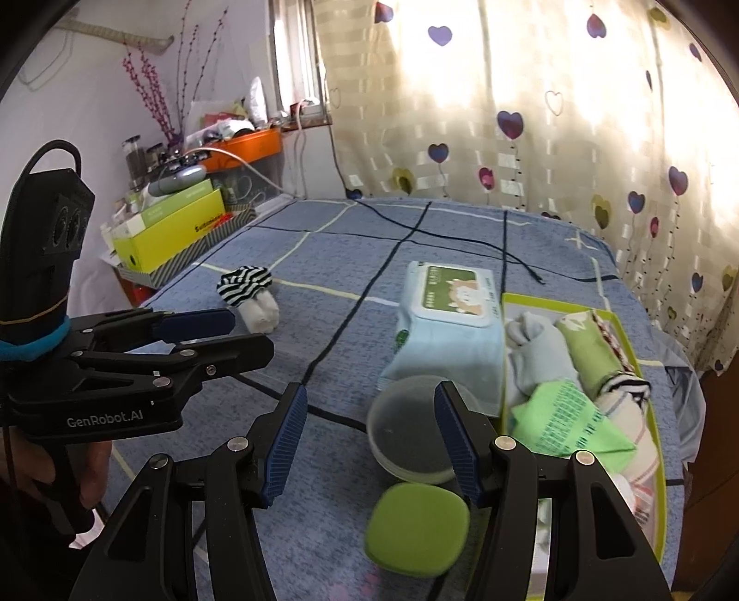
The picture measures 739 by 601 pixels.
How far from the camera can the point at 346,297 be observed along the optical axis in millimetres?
348

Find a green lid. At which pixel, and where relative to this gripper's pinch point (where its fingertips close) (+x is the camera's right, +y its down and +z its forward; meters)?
[418,532], offset (0.023, 0.068, -0.024)

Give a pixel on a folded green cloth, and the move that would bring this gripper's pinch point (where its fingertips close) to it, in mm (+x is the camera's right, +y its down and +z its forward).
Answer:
[568,416], offset (135, 33, 20)

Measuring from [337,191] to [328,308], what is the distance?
516 mm

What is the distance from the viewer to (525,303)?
0.906 ft

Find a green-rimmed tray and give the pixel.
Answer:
(653, 428)

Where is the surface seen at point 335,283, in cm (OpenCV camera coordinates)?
(-4.5, -4.1, 37.3)

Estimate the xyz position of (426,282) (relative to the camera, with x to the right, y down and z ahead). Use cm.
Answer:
(5.1, -2.8, 24.8)

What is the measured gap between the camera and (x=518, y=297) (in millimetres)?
276

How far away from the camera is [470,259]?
394 mm

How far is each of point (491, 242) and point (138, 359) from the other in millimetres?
493

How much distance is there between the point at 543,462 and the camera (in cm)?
6.6

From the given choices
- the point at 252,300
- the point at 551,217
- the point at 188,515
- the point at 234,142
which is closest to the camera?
the point at 188,515

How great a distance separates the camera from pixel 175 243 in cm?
51.2

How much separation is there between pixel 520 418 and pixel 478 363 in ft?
0.169

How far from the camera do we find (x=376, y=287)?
1.178 ft

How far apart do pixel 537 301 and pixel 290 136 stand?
0.762 m

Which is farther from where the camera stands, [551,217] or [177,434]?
[551,217]

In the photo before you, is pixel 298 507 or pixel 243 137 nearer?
pixel 298 507

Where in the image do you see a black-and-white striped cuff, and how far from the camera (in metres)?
[252, 291], 0.325 metres

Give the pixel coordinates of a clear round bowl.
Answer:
(407,430)

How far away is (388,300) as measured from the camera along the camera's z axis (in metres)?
0.337
